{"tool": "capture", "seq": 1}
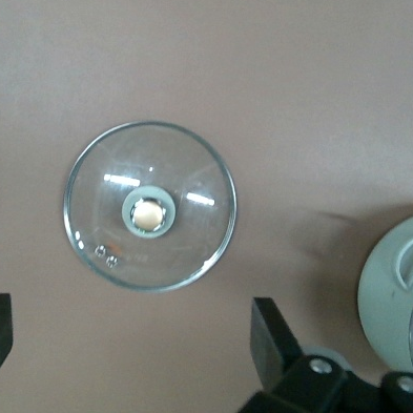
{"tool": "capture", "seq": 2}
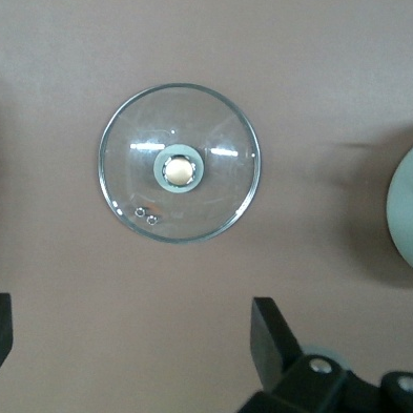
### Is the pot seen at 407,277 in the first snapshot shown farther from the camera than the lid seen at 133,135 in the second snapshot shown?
No

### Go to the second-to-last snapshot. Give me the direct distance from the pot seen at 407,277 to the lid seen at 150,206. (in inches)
12.4

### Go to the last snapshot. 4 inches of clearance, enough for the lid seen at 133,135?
No

